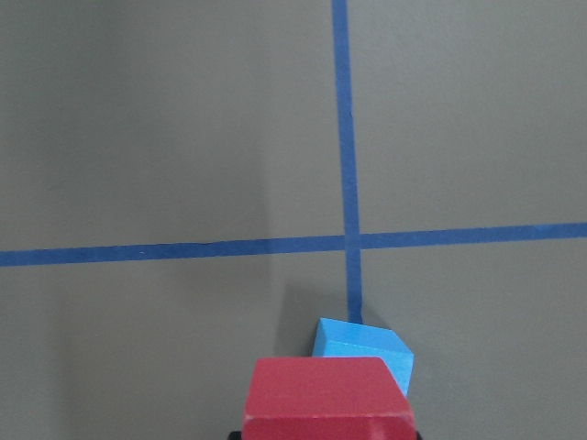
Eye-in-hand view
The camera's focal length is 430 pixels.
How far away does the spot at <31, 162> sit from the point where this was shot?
Roughly 10.8 inches from the viewpoint.

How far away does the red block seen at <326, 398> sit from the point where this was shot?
Estimated at 5.5 inches.

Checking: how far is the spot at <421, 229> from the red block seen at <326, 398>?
My estimate is 6.5 inches.

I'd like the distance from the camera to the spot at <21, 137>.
About 10.7 inches.

